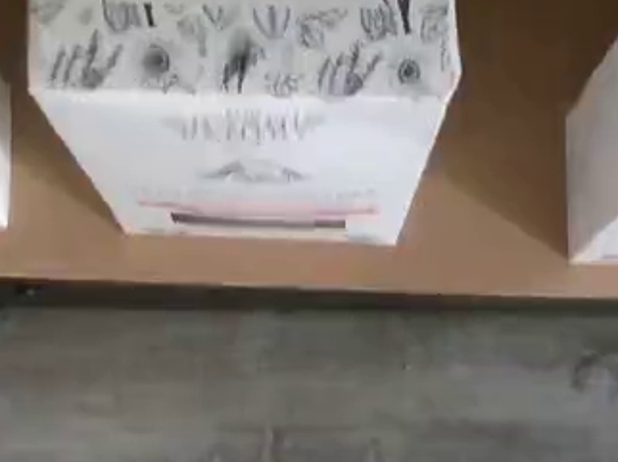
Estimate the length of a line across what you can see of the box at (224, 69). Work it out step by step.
Physical size ≈ 12.0 cm
Edges: (31, 69), (459, 69)
Apparent size = 459 - 31 = 428 px
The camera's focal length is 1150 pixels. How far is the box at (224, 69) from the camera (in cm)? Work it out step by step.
Distance = focal length × physical size / apparent size = 1150 × 12.0 / 428 = 32.2 cm
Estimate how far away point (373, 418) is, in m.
0.57
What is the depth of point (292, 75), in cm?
32.6
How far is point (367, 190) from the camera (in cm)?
42.0
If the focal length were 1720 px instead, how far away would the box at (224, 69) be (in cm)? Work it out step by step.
Distance = focal length × physical size / apparent size = 1720 × 12.0 / 428 = 48.2 cm
